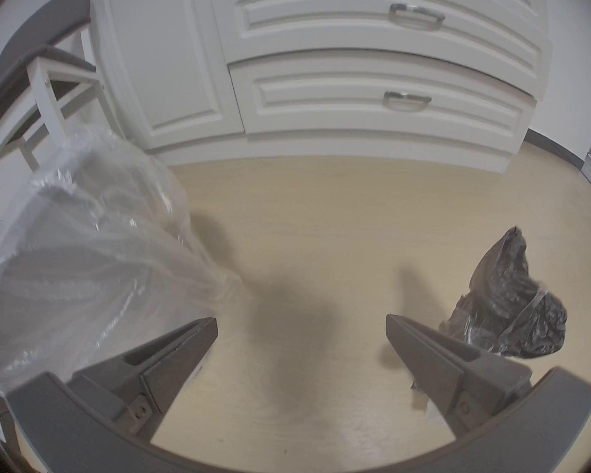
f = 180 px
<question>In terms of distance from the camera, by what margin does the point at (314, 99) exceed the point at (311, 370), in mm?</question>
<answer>171</answer>
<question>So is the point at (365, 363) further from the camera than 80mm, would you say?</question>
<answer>Yes</answer>
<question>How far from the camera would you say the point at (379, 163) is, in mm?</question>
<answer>430</answer>
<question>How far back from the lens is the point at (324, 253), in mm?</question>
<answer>283</answer>
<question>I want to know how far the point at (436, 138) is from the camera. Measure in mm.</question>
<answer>361</answer>
